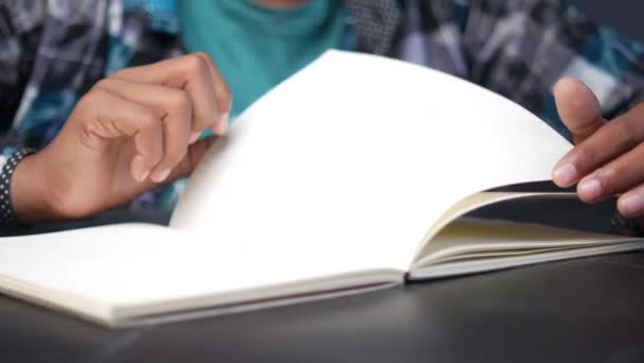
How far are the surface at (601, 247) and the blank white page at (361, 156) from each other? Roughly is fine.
0.13 meters.
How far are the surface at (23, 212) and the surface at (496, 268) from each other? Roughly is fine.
0.35 meters.
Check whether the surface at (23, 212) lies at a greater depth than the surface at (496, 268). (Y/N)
Y.
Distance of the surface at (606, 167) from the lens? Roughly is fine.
0.61 meters.
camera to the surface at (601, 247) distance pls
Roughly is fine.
0.62 meters.
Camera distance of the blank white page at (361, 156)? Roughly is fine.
0.60 meters.
